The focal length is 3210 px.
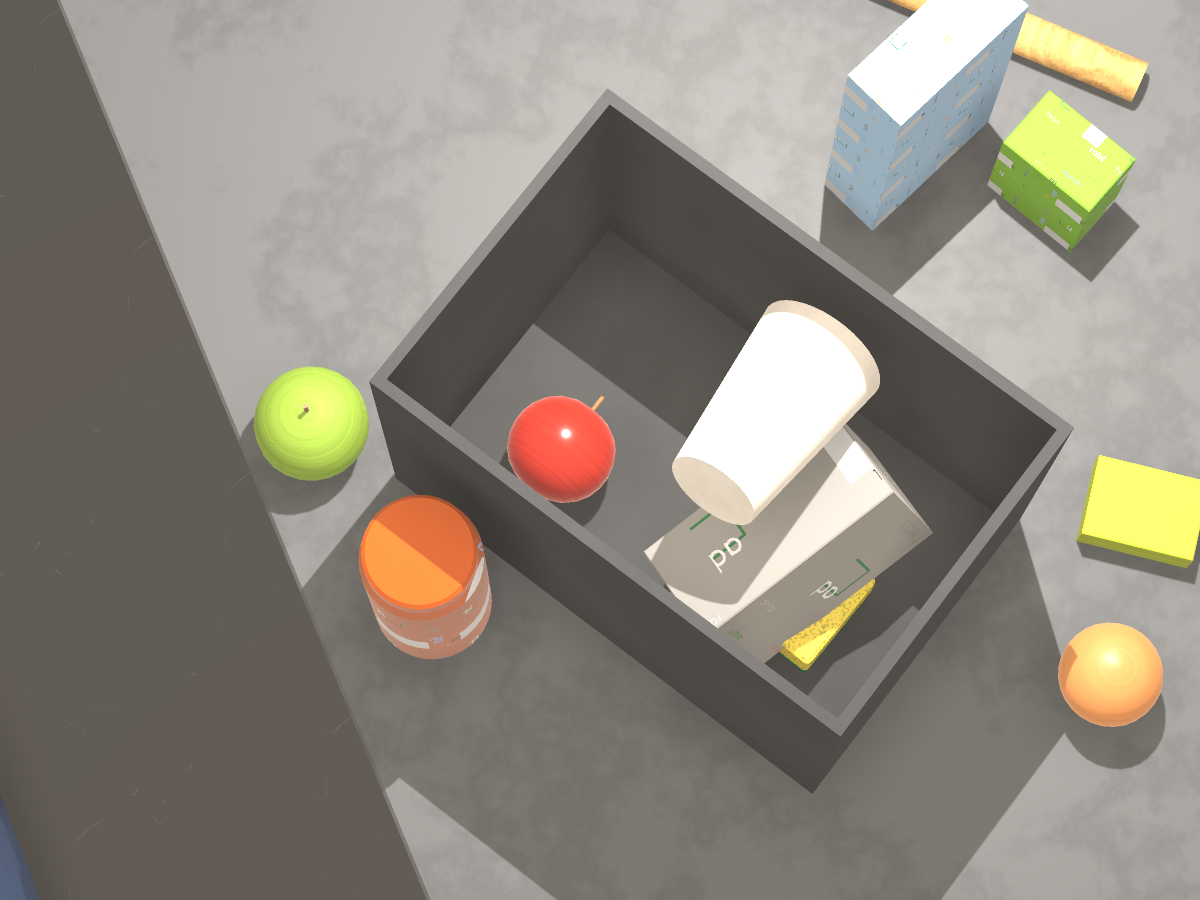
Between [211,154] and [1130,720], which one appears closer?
[1130,720]

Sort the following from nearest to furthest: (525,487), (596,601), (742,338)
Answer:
(525,487) → (596,601) → (742,338)

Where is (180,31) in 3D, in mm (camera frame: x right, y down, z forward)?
(-251, -250, 1921)

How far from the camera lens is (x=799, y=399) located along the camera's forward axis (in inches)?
66.43

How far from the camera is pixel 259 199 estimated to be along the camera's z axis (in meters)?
1.896

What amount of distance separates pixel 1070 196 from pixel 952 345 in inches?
8.20

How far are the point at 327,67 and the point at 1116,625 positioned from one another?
570 mm

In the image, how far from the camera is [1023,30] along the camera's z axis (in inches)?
74.56

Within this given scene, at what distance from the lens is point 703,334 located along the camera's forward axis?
1874 millimetres

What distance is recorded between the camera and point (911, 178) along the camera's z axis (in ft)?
6.089

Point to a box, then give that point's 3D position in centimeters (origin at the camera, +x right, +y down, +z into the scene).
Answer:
[1060, 170], at (26.1, -15.8, 181.8)

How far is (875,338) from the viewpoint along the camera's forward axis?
5.624ft

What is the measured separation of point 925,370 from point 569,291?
26.5 cm

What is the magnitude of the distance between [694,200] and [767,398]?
119 mm

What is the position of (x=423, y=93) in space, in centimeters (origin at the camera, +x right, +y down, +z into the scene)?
(-10.5, -21.2, 191.2)

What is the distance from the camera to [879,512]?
1.737m

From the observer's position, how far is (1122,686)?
1.771 m

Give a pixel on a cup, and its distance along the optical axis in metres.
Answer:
[774, 410], 1.683 metres

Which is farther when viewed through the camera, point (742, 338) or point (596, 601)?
point (742, 338)
